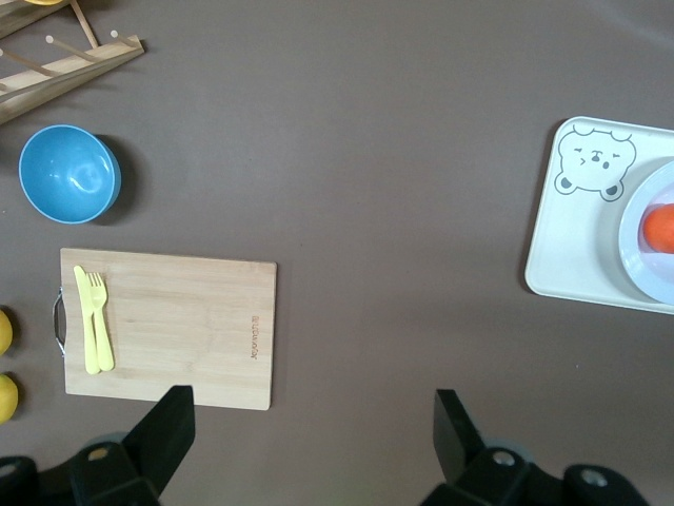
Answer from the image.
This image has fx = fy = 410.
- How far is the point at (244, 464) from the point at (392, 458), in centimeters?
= 24.4
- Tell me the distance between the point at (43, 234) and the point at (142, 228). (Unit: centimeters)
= 15.7
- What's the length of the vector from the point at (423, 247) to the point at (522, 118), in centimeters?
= 23.4
